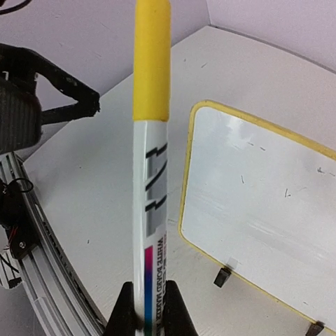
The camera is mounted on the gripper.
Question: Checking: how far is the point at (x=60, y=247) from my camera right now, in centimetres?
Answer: around 40.2 centimetres

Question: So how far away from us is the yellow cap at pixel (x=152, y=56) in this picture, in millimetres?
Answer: around 65 millimetres

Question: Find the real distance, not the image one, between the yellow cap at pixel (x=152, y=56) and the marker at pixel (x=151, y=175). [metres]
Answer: around 0.034 metres

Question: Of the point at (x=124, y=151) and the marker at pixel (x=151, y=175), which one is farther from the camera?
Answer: the point at (x=124, y=151)

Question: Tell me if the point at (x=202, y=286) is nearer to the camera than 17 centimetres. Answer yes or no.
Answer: no

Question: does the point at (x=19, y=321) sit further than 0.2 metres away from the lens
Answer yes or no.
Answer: yes

